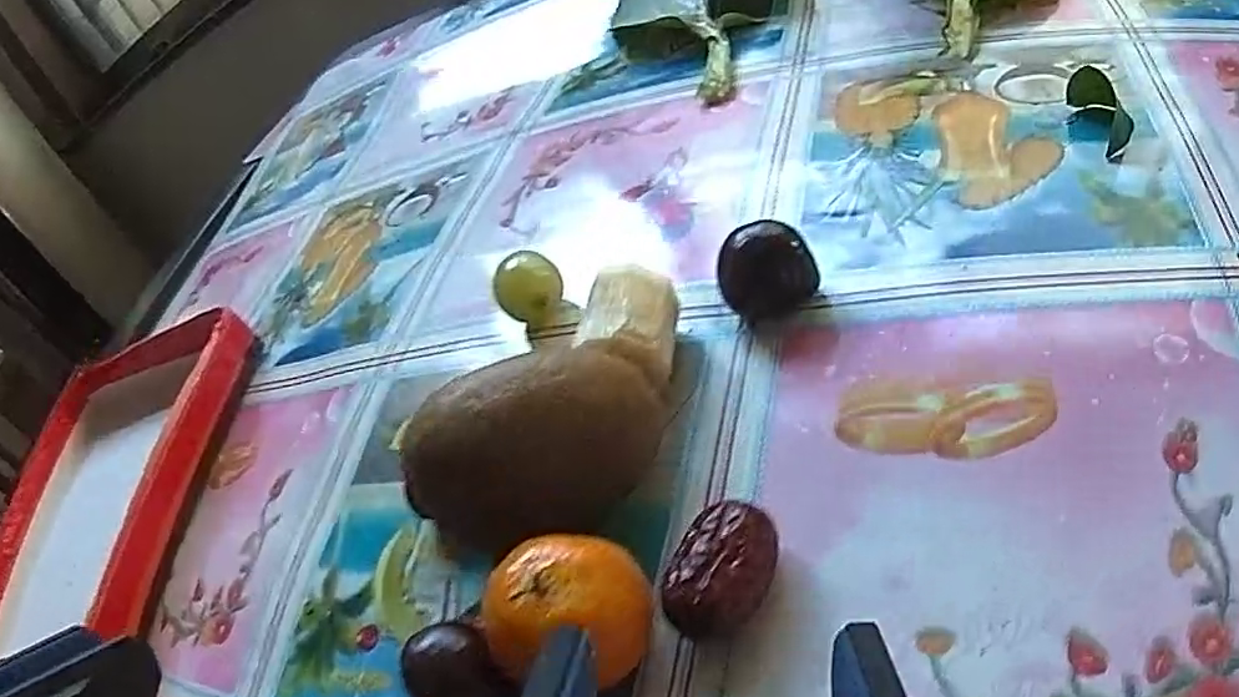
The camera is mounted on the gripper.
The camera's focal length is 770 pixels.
(1) i need to know: does the red date go farther from the camera or closer to the camera when it's moved to the grape?
Solution: farther
(2) Is the red date too big across to fit between gripper fingers set to 0.05 m?
Solution: nope
(3) Hey, the place where the kiwi at (529, 435) is: how would the grape at (525, 282) have to move to get there, in the camera's left/right, up/down and forward/back? Answer in m.
Solution: right by 0.019 m, down by 0.050 m and back by 0.069 m
(4) Would a robot that picked up the grape and carried it to the dark plum need to move it farther from the camera or closer to the camera?
Solution: closer
(5) Toward which side of the frame must the grape be moved to get to the red date? Say left or right.
Solution: right
(6) To bring the kiwi over to the dark plum, does the robot need to move it down or up in the image?
Solution: down
